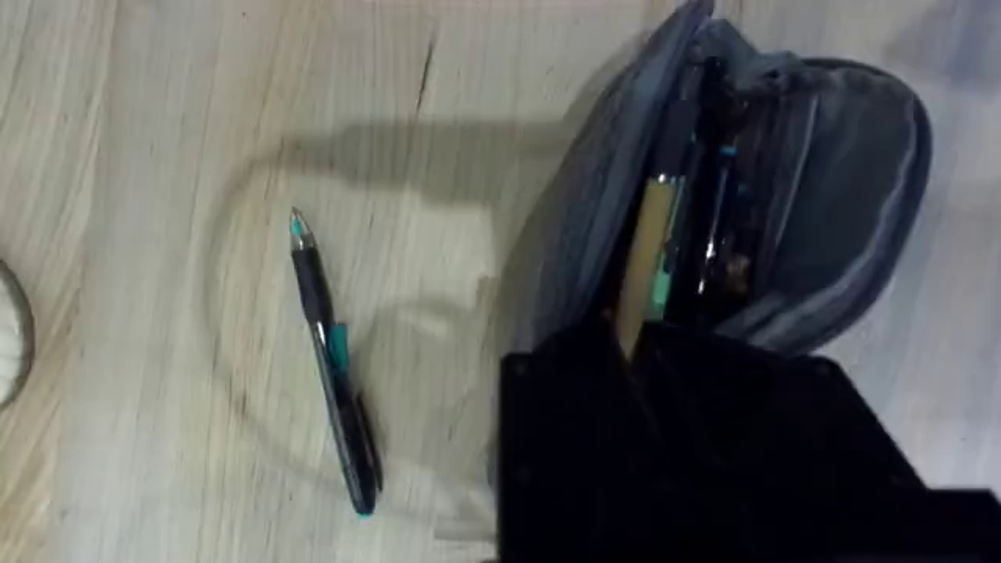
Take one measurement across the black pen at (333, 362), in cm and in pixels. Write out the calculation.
Actual span ≈ 14.5 cm
Edge pixels: (295, 208), (371, 509)
Apparent span = √((371 − 295)² + (509 − 208)²) = 310 px
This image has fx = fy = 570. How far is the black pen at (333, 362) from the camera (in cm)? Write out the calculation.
Depth = focal length × actual span / apparent span = 570 × 14.5 / 310 = 26.7 cm
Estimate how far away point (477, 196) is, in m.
0.26
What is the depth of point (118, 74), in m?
0.25
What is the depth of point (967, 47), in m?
0.26
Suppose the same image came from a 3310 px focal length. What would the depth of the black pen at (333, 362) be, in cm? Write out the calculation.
Depth = focal length × actual span / apparent span = 3310 × 14.5 / 310 = 154.8 cm
